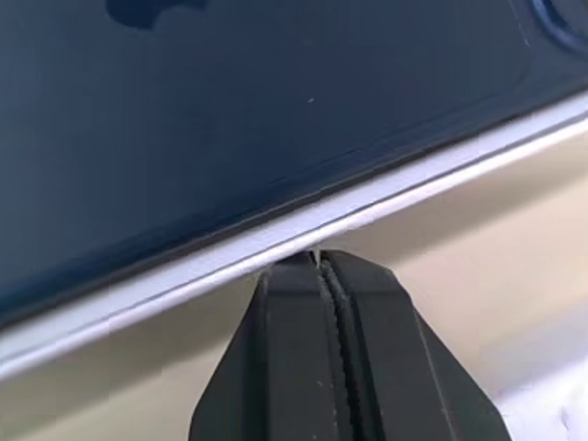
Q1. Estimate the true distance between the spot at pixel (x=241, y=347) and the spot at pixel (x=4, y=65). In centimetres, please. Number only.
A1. 5.6

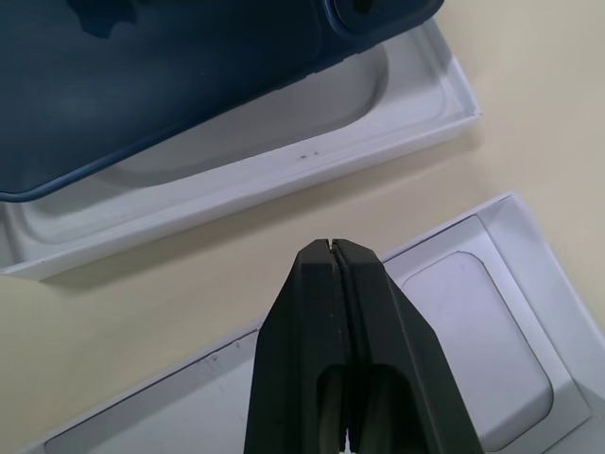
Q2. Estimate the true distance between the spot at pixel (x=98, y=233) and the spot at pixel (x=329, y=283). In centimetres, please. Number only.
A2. 9.7

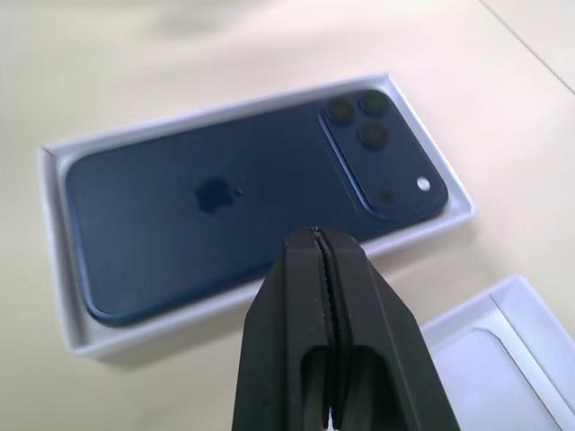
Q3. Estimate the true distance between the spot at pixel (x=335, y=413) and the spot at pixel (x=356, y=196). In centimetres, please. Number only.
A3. 12.0

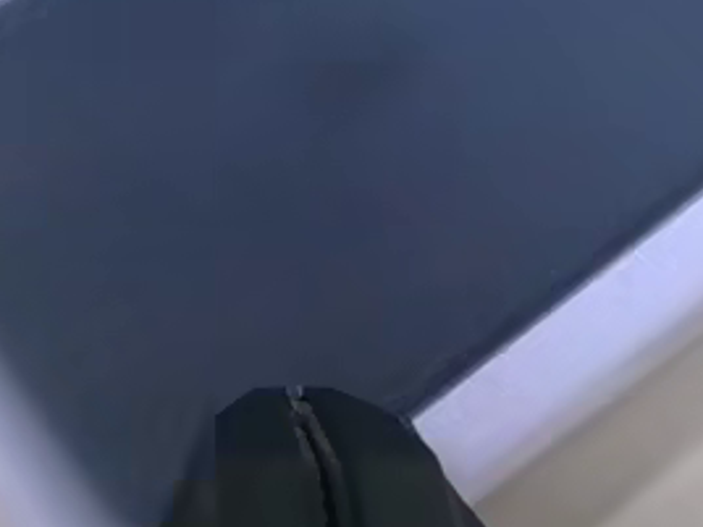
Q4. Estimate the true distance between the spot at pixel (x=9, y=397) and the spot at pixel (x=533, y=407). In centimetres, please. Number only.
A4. 5.7

